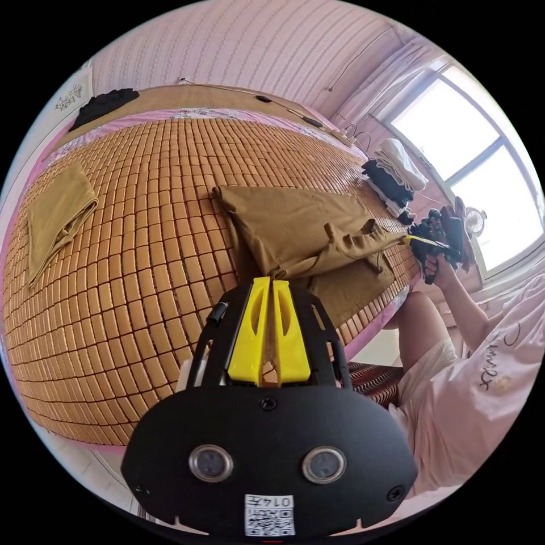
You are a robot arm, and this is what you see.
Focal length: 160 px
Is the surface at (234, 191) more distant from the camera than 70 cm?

no

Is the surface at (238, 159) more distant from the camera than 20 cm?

yes

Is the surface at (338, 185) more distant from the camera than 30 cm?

yes

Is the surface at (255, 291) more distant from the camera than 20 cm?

no

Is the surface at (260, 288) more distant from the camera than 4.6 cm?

yes

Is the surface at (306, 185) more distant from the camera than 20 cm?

yes

